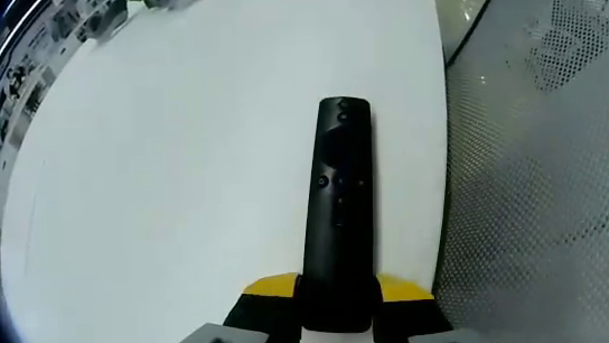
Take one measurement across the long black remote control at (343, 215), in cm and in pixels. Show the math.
True size ~ 3.5 cm
Endpoints: (308, 215), (373, 215)
Apparent size = 373 - 308 = 65 px
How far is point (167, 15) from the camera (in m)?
0.310
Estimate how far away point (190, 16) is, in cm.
28.6
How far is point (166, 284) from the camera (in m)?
0.112
